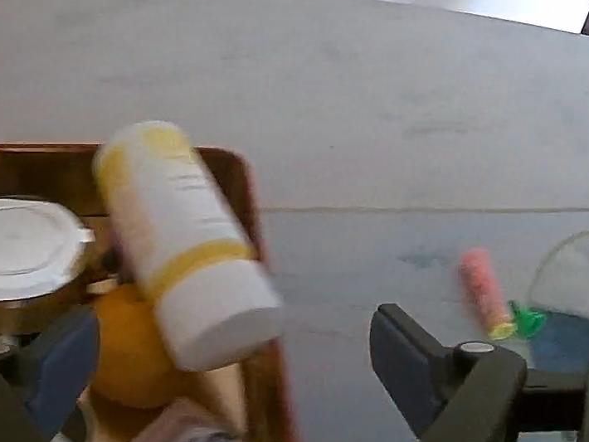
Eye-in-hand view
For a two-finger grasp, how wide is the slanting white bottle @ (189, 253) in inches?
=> Looks like 1.8 inches.
